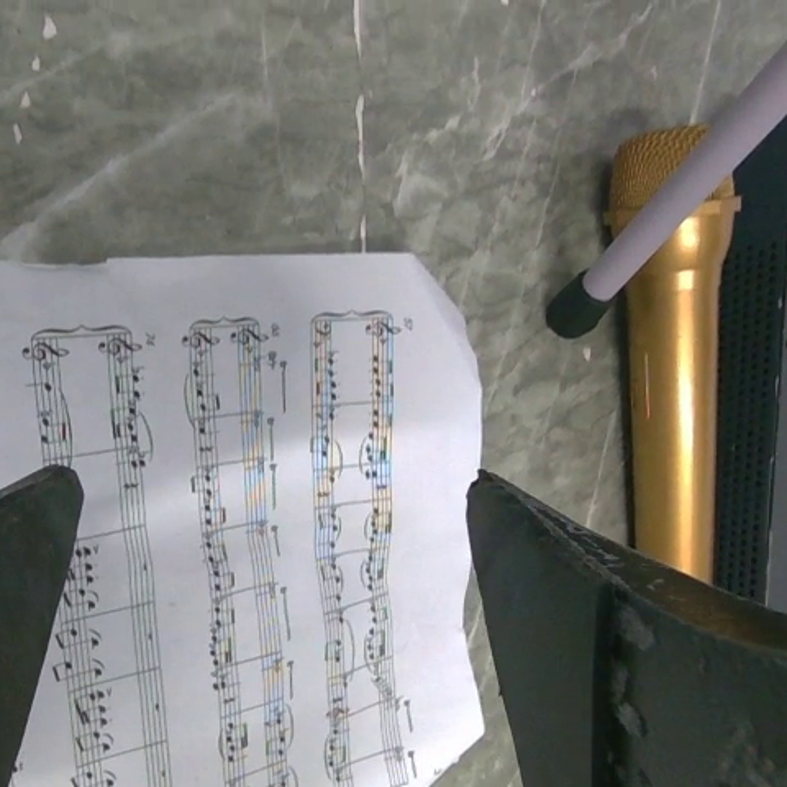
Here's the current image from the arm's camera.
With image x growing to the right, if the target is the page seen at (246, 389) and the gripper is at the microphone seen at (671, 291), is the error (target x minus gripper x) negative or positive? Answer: negative
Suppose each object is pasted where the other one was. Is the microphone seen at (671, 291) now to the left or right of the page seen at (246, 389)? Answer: left
